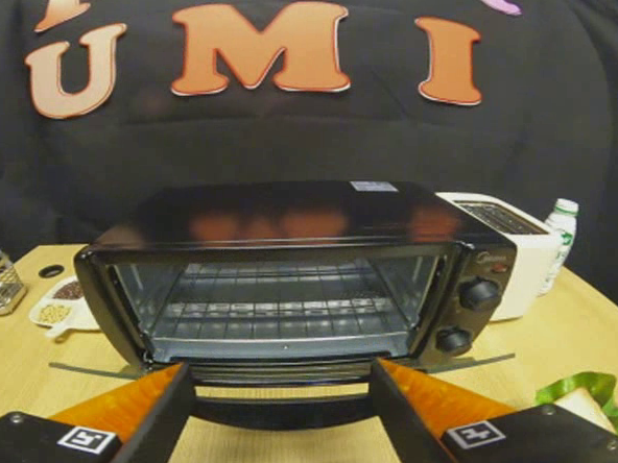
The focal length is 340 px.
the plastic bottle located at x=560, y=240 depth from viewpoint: 36 centimetres
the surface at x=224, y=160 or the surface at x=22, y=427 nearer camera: The surface at x=22, y=427
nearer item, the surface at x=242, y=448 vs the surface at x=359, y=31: The surface at x=242, y=448
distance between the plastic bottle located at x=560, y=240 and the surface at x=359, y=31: 54 centimetres
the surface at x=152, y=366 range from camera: 31 centimetres
